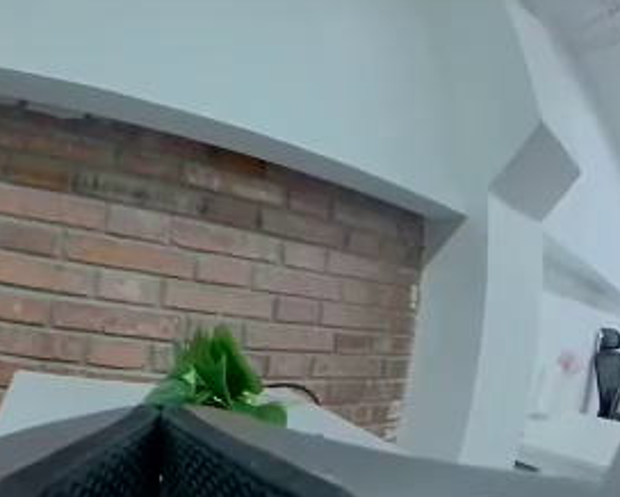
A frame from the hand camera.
[request] What is the depth value of the surface at (413,119)? In centimetres, please. No need to be exact. Tell me briefly.
[reply] From the viewpoint of this photo, the surface at (413,119) is 81 cm away.
[request] Camera distance of the surface at (181,128)? In centimetres, please. No need to be exact. Tell me briefly.
[reply] The distance from the camera to the surface at (181,128) is 52 cm.
[request] Next, the distance between the surface at (185,99) and the surface at (158,144). In centimetres, please. No need to be exact. Tell me briefly.
[reply] The surface at (185,99) and the surface at (158,144) are 14 cm apart.
